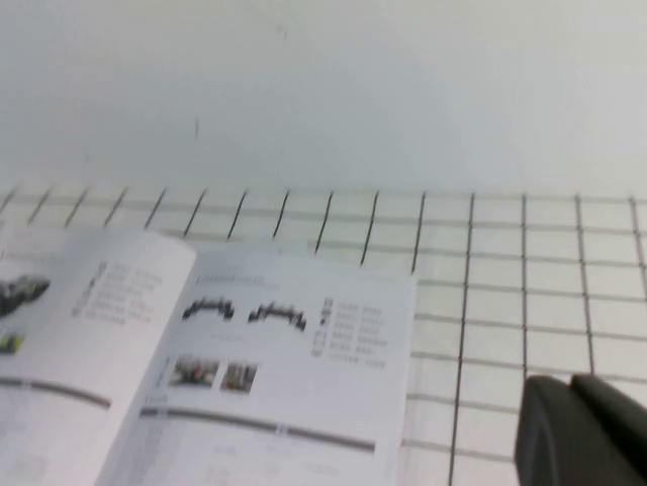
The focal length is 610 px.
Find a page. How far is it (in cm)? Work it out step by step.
Pixel: (275, 384)
Edges: (150, 367), (404, 389)
Size in the image = √((404 - 150)² + (389 - 367)²) = 255 px
Real size ≈ 20.5 cm
Depth = focal length · real size / size in the image = 610 · 20.5 / 255 = 49.0 cm
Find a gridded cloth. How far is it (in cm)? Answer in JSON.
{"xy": [533, 286], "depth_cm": 52.9}
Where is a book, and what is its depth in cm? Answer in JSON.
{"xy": [165, 363], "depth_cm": 49.9}
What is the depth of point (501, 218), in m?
0.587
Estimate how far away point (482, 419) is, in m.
0.452
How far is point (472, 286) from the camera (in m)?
0.537
